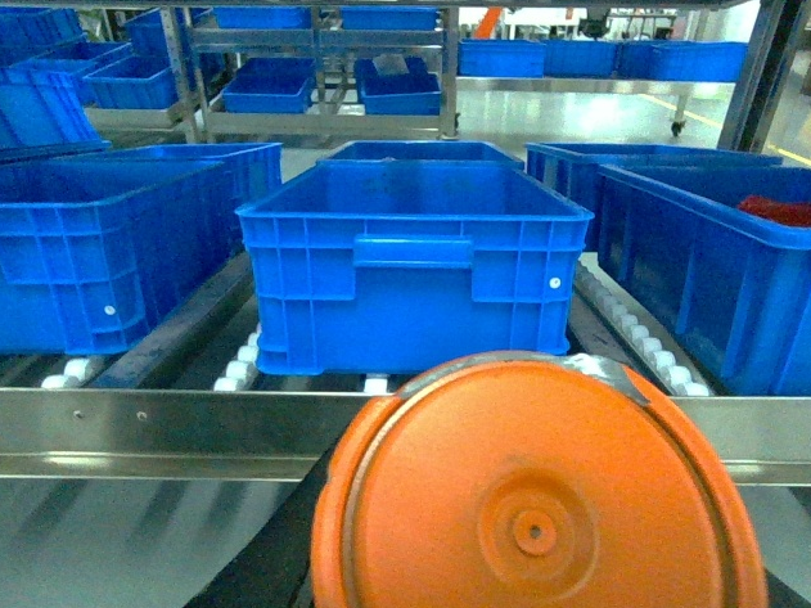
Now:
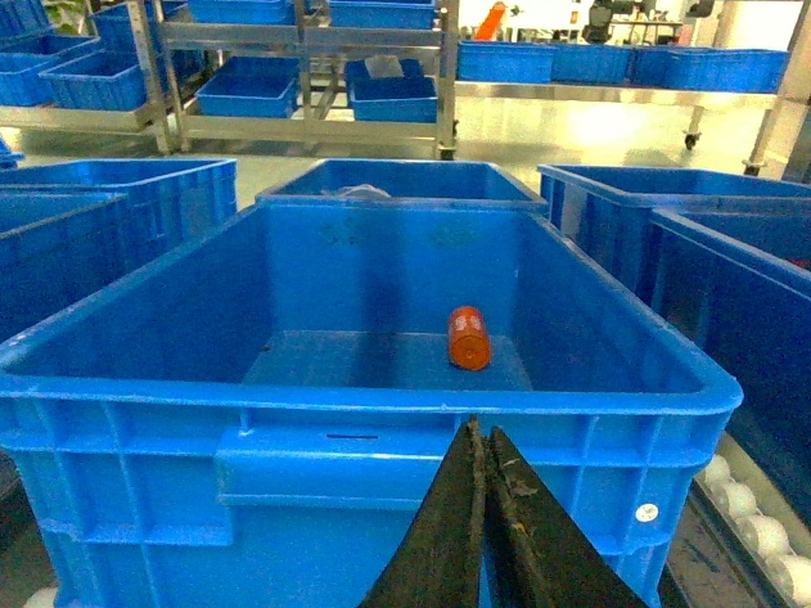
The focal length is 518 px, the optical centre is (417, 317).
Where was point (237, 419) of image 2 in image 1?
[361, 229]
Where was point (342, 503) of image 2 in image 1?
[409, 266]
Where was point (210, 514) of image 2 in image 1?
[343, 283]
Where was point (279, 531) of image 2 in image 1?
[376, 292]
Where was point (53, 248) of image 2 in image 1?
[192, 191]
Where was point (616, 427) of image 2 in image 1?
[536, 233]
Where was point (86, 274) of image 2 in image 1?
[205, 213]
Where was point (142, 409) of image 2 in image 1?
[318, 224]
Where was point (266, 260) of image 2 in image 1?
[325, 204]
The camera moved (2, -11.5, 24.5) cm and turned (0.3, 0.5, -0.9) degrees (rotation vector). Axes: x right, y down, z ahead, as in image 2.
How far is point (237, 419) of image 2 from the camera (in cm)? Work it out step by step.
Same point in image 1: (361, 229)
Lens distortion: small
With the camera's turn undone = (361, 229) rotated by (-0.3, -0.5, 0.9) degrees = (358, 231)
Shift in y = 231 - 419 = -188 px
Pixels from centre = 231 - 317 = -86 px
Depth = (focal length × move down - pixels from centre × move ahead) / shift = (518 × (-11.5) - (-86) × 24.5) / (-188) = (-5957 - (-2107)) / (-188) = -3850 / (-188) = 20.5 cm
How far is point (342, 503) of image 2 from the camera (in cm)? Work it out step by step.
Same point in image 1: (409, 266)
Lens distortion: small
With the camera's turn undone = (409, 266) rotated by (-0.3, -0.5, 0.9) degrees = (405, 269)
Shift in y = 269 - 503 = -234 px
Pixels from centre = 269 - 317 = -48 px
Depth = (focal length × move down - pixels from centre × move ahead) / shift = (518 × (-11.5) - (-48) × 24.5) / (-234) = (-5957 - (-1176)) / (-234) = -4781 / (-234) = 20.4 cm
